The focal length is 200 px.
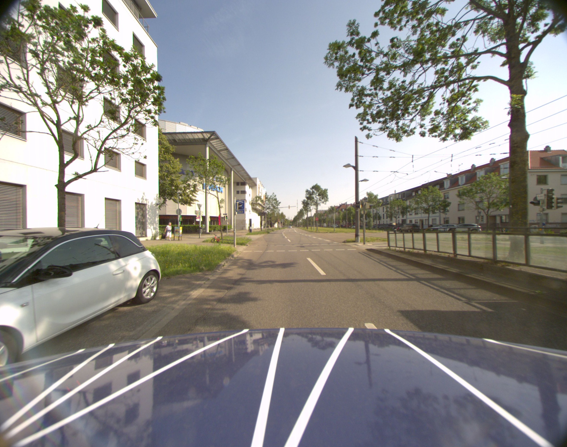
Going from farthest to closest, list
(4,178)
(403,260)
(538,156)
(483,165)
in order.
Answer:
1. (483,165)
2. (538,156)
3. (4,178)
4. (403,260)

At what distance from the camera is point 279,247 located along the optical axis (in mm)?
15793

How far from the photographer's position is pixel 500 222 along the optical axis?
3674cm

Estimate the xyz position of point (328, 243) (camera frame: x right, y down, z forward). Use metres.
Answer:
(3.89, 1.74, 17.63)

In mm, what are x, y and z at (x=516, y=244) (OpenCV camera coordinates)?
(5838, 540, 5134)

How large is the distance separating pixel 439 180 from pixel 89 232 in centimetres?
7227

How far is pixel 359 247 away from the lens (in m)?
13.7

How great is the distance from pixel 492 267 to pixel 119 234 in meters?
20.1

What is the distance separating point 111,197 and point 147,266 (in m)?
14.2

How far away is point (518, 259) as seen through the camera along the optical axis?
5.08 metres

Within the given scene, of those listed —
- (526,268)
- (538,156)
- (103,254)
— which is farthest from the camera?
(538,156)

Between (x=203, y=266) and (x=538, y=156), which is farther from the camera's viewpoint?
(x=538, y=156)

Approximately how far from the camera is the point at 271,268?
7.81m

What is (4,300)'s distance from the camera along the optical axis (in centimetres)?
198

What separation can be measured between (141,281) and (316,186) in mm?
40431

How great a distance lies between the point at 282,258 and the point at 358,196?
30.9 ft

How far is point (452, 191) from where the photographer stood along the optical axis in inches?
1870

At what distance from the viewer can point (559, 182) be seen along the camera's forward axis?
106 ft

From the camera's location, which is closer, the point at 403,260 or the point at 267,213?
the point at 403,260

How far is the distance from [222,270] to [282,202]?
35.1 meters

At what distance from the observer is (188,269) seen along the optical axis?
7.10m

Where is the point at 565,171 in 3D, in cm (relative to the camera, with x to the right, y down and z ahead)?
(4427, -813, 3229)

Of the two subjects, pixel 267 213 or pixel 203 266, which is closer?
pixel 203 266
